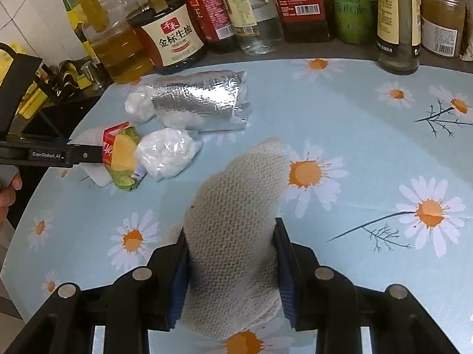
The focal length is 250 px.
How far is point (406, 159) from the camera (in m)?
0.168
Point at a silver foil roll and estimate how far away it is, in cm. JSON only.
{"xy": [205, 100], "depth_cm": 21.8}
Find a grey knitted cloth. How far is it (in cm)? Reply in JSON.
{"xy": [230, 218], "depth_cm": 9.4}
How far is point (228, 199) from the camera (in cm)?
9.5
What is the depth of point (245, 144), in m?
0.232
